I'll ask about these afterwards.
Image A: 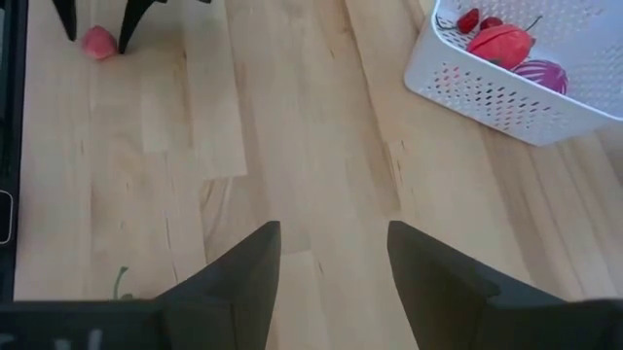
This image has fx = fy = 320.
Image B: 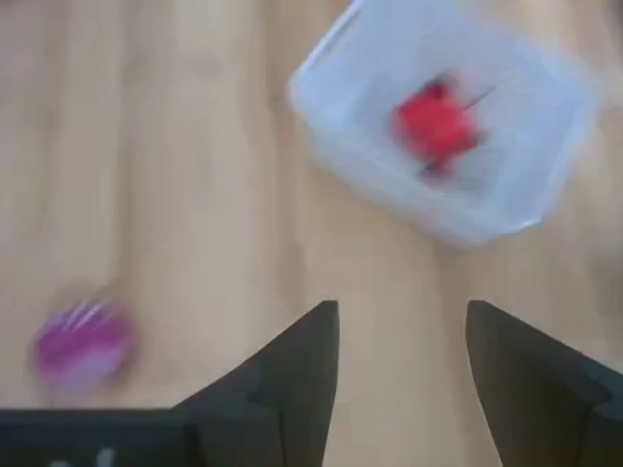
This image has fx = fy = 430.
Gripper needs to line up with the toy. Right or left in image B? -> left
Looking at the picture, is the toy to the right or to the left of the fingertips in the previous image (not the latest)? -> right
